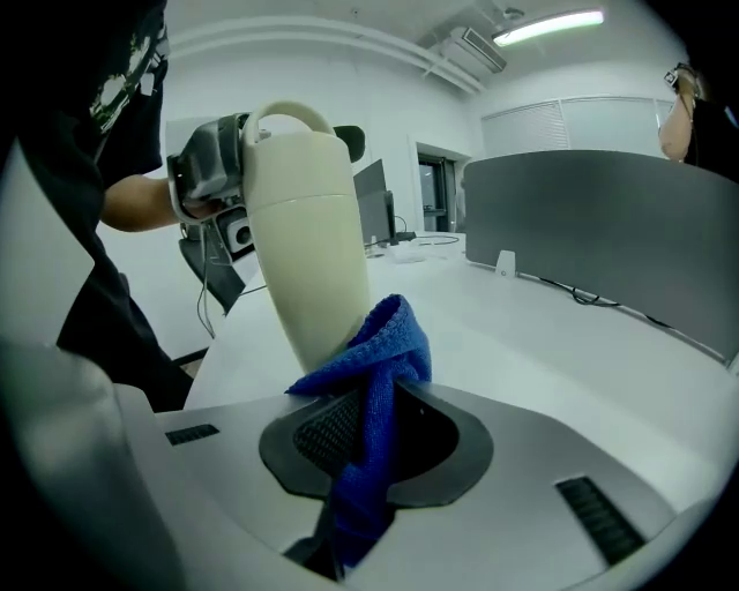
what depth is the spot at 239,378 at
Around 171 mm
Assess if the spot at 388,177 is at a larger distance from the camera than the spot at 479,384.
Yes
Along the viewing direction, how far away is the spot at 494,338?
Around 184 mm
How far is the spot at 471,341 from where the picture was taken?
Around 189 mm
How much distance separates the camera from the spot at 522,275?
Around 333 mm
Depth estimate for the spot at 383,287, please.
Around 375 mm
